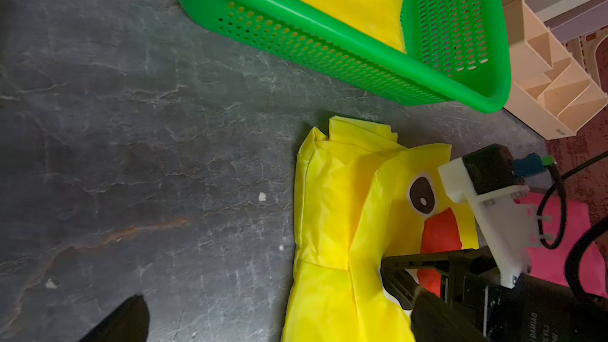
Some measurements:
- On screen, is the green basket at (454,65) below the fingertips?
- No
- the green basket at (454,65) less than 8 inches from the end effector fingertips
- No
